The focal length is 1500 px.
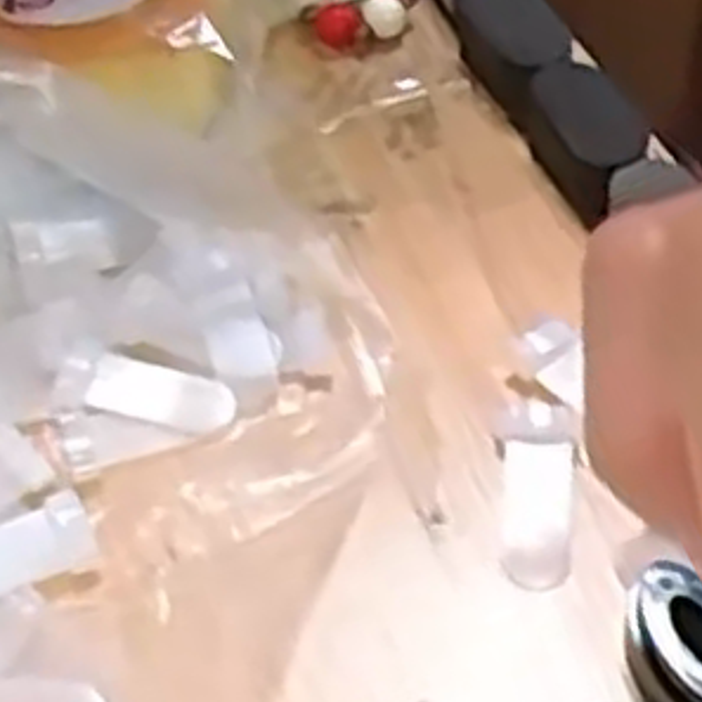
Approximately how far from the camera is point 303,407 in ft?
1.09

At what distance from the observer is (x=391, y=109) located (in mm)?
386

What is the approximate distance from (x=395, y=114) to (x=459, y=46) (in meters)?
0.03

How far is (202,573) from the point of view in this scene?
1.008 feet

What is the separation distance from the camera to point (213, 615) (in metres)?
0.30

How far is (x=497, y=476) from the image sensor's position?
0.32m

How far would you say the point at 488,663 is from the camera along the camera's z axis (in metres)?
0.30

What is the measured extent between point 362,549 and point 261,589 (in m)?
0.02

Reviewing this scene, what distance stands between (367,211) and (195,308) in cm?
5.1

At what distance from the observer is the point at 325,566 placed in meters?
0.31

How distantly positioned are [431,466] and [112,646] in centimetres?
7.5

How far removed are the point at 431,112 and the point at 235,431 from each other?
10.6 cm

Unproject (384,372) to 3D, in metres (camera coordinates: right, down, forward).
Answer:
(0.007, 0.005, 0.336)

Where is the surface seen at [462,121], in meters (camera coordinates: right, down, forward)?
(0.028, -0.059, 0.382)

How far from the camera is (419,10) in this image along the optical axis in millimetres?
402

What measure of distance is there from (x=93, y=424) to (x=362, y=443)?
59 millimetres

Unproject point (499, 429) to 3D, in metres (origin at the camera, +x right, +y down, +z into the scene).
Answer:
(0.032, 0.017, 0.325)

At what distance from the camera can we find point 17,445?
0.33 m
